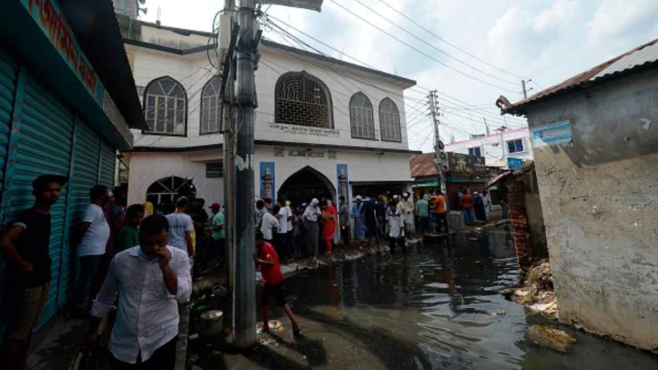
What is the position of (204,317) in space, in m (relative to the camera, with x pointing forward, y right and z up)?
(4.30, -1.93, -2.07)

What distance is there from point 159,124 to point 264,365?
1018 cm

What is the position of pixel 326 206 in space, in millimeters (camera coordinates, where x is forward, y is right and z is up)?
(9422, -79, -729)

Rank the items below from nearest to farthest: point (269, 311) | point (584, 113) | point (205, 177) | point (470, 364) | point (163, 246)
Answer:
point (163, 246) < point (470, 364) < point (584, 113) < point (269, 311) < point (205, 177)

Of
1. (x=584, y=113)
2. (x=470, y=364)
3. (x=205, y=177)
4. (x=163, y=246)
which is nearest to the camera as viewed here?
(x=163, y=246)

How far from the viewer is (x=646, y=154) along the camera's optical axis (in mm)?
3434

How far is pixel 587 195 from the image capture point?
3922mm

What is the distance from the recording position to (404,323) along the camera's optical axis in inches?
174

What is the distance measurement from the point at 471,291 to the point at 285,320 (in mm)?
3817

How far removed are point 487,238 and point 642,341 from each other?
916 cm

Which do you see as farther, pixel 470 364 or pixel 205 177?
pixel 205 177

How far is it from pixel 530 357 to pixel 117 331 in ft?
14.2

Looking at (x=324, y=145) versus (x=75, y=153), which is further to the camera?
(x=324, y=145)

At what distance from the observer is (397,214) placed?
877 cm

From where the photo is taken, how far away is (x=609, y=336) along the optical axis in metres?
3.72

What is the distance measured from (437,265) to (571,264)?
157 inches

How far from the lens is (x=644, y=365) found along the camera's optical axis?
318 cm

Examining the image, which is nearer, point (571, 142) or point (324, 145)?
point (571, 142)

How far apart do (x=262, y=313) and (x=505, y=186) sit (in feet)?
17.6

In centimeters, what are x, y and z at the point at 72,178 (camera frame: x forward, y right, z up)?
(451, -419, 11)

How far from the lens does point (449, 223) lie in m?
15.0

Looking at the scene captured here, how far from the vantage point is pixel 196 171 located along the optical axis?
1068cm

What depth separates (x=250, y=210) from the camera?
3.92 meters
